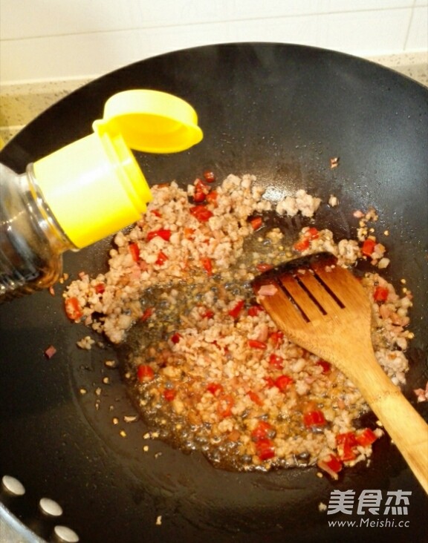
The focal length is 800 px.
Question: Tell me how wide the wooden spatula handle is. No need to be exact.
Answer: 2 cm

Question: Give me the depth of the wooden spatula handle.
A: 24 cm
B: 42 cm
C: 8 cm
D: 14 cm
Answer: B

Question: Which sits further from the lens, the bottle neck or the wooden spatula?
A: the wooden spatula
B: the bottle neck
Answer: A

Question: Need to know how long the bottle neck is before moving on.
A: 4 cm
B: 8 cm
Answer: A

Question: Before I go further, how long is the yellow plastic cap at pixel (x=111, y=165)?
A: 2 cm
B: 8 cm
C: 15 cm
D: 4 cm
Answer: B

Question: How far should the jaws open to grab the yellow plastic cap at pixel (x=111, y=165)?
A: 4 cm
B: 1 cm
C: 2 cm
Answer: A

